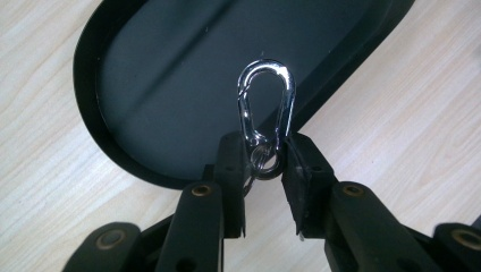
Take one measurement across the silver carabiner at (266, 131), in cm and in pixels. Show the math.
Physical span: about 5.0 cm
Edge pixels: (266, 60), (266, 178)
Apparent span = 178 - 60 = 118 px
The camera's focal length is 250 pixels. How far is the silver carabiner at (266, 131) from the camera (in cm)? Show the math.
Depth = focal length * physical span / apparent span = 250 * 5.0 / 118 = 10.6 cm
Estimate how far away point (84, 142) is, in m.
0.188
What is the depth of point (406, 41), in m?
0.223
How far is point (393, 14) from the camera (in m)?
0.212
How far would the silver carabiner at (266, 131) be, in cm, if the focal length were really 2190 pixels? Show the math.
Depth = focal length * physical span / apparent span = 2190 * 5.0 / 118 = 92.8 cm
